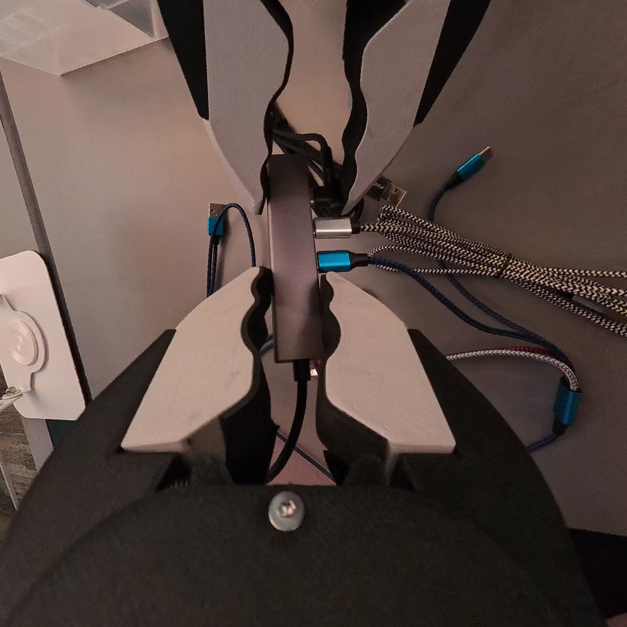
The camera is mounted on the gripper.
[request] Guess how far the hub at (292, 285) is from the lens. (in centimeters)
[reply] approximately 13.3 centimeters
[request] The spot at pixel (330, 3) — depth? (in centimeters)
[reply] approximately 20.2 centimeters
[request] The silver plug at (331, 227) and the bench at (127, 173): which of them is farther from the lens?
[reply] the bench
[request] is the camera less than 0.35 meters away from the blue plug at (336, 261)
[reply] yes
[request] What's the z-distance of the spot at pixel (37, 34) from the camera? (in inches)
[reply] approximately 8.6 inches
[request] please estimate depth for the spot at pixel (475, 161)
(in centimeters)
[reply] approximately 19.3 centimeters
